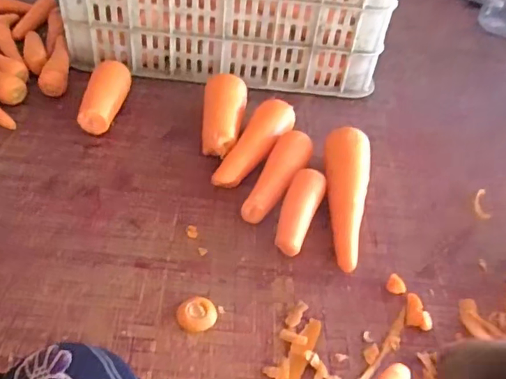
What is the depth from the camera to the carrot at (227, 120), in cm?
68.9
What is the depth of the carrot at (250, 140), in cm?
65.7
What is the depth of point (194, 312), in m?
0.486
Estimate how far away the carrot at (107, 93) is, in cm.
69.5
